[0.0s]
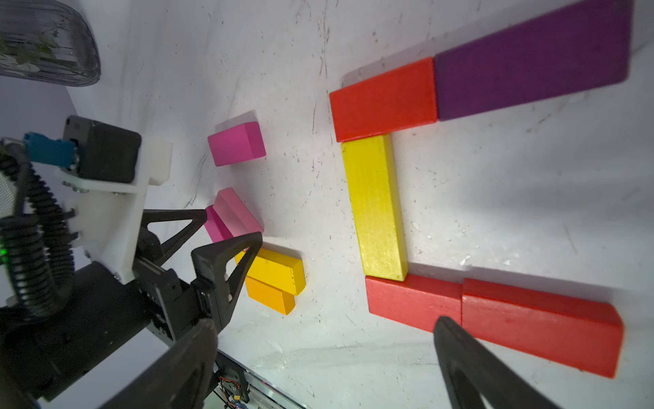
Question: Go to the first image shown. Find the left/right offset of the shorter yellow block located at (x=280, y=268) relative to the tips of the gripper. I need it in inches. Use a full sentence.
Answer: To be in line with the shorter yellow block located at (x=280, y=268), the fingertips should slide 1.7 inches left.

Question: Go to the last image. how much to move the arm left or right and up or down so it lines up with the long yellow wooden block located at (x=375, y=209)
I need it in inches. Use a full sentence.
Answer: You point straight at the long yellow wooden block located at (x=375, y=209) after moving 1.3 inches right and 0.7 inches up.

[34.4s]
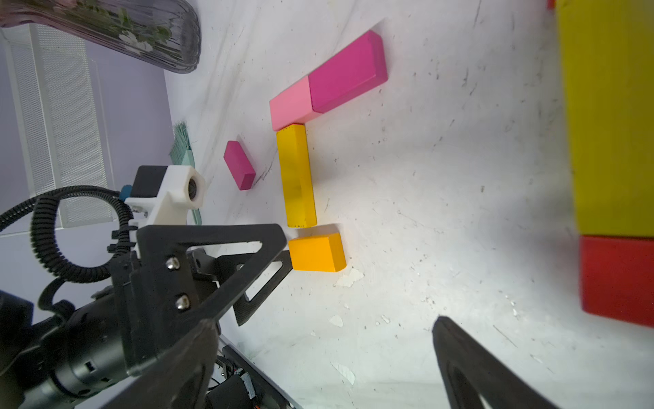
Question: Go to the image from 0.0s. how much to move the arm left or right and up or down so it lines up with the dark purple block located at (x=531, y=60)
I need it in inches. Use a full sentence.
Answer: Before approaching the dark purple block located at (x=531, y=60), the arm must first move 3.2 inches right and 3.7 inches up.

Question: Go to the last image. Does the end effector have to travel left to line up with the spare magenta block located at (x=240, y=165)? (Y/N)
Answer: Y

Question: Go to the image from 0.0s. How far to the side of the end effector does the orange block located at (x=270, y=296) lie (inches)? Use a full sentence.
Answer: In the left-right direction, the orange block located at (x=270, y=296) is displaced from the claw by 2.3 inches left.

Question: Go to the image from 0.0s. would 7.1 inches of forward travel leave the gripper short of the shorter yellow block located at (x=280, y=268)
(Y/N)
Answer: N

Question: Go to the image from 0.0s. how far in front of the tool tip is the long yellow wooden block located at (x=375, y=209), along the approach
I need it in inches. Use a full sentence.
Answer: Along where the gripper points, the separation between its tips and the long yellow wooden block located at (x=375, y=209) is 2.6 inches.

